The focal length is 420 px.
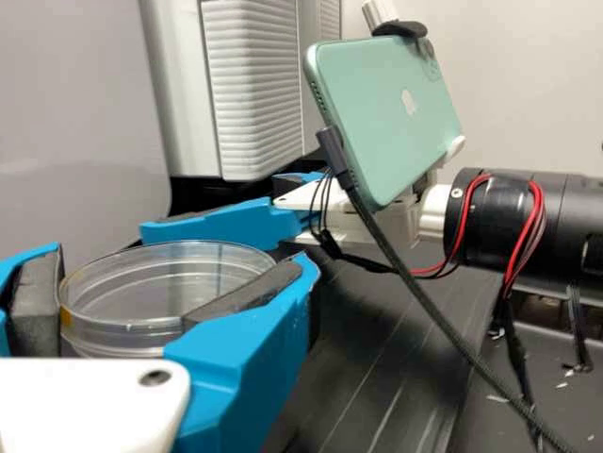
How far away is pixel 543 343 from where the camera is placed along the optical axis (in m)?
0.430

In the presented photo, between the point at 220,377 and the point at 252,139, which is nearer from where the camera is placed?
the point at 220,377

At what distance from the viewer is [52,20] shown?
0.930 feet

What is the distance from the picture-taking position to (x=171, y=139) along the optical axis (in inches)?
15.24

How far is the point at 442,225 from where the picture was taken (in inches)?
8.78

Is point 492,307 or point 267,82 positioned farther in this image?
point 267,82

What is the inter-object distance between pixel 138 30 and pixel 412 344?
31.4 centimetres

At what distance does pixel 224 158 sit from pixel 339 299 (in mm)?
179

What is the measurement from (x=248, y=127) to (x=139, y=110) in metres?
0.090

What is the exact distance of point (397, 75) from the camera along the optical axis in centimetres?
20.8

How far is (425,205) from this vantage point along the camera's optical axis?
9.00 inches

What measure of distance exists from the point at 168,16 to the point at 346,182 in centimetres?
27.5

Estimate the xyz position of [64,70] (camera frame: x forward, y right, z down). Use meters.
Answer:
(0.293, -0.160, -0.105)

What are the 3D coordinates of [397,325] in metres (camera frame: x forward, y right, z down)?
(0.245, 0.057, 0.059)

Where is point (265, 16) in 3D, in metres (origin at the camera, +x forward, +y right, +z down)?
(0.366, -0.028, -0.177)

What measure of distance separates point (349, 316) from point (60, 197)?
0.212m

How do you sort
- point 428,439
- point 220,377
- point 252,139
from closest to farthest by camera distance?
point 220,377 → point 428,439 → point 252,139

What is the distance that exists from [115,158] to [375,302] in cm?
22.6

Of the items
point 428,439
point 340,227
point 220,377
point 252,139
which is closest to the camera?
point 220,377

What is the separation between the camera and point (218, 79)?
35.6cm

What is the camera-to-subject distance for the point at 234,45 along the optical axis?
0.343m

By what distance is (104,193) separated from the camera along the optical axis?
326 millimetres

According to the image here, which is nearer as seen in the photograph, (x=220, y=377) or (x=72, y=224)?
(x=220, y=377)
